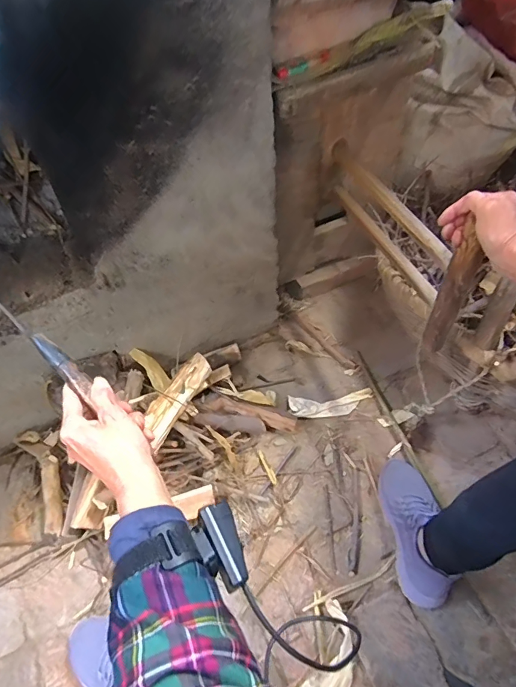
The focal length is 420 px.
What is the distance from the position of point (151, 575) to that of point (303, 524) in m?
0.53

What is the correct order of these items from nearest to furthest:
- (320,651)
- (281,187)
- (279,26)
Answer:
1. (279,26)
2. (320,651)
3. (281,187)

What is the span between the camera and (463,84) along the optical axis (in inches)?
31.98

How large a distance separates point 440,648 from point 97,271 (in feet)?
2.68

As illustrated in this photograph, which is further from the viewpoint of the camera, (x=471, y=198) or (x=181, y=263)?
(x=181, y=263)

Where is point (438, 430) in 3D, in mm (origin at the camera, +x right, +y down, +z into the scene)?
(372, 180, 871)

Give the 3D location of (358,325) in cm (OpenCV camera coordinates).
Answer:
(24.9, -4.4, 104.0)

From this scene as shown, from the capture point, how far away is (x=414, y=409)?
34.08 inches

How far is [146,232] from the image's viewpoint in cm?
64.8

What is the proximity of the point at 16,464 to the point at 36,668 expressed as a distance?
0.36 meters

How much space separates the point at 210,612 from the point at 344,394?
2.221 ft

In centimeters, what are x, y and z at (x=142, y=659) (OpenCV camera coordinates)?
(-7.2, 19.7, 26.3)

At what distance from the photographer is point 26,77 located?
43.4 cm

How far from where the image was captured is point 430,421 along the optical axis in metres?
0.88

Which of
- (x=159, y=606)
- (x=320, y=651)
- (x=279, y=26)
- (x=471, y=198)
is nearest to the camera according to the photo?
(x=159, y=606)

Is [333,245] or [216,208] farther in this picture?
[333,245]

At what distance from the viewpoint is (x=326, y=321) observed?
103.8 centimetres

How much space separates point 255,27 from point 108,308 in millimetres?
467

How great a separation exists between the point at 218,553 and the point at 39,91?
0.50 metres

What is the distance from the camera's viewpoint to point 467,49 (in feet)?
2.59

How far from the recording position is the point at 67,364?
0.45 m

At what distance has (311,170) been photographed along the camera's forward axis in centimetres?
80.0
